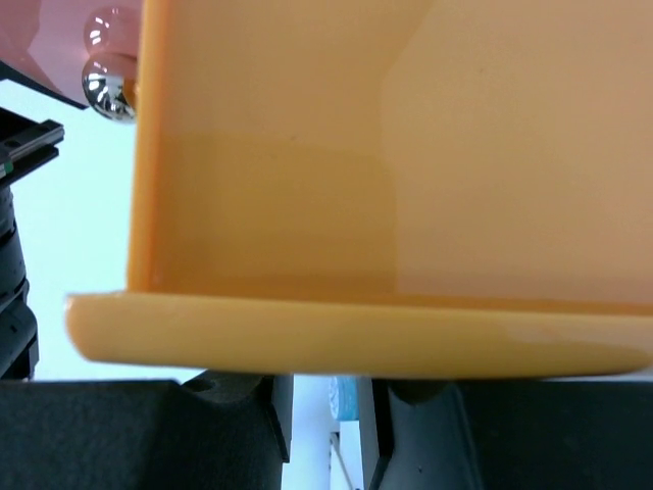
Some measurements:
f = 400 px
Prompt: Quick one: depth of point [572, 256]?
Response: 53 mm.

Prompt: Distance of point [442, 261] from camera < 30 mm? Yes or no?
Response: No.

Prompt: Tell me the distance from the viewpoint to point [409, 121].
Response: 51 mm.

Prompt: Where along the depth axis is point [464, 57], counting from the camera?
Response: 51 mm.

Prompt: Can you tell how far point [399, 210] is from the camera?
Response: 51 mm.

